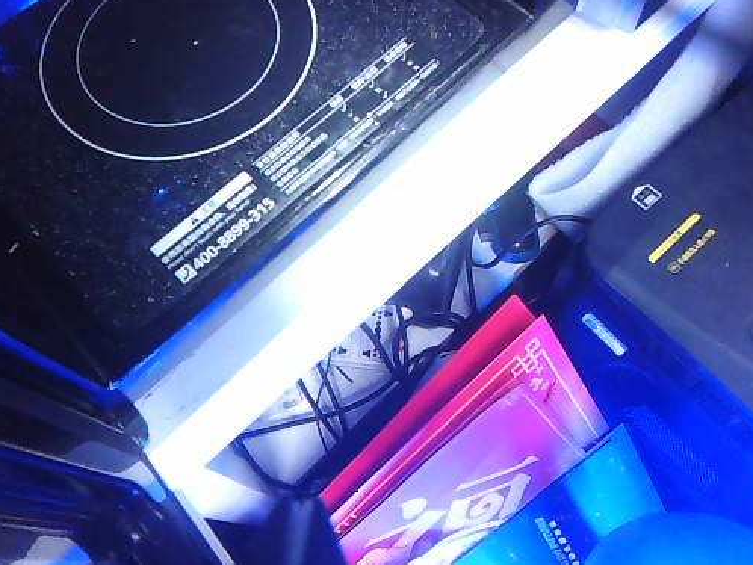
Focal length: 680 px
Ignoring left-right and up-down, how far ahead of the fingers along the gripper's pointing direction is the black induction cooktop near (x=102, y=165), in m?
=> 0.269 m
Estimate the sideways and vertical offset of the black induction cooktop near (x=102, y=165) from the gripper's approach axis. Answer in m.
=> Left: 0.134 m and down: 0.065 m
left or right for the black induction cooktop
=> Left
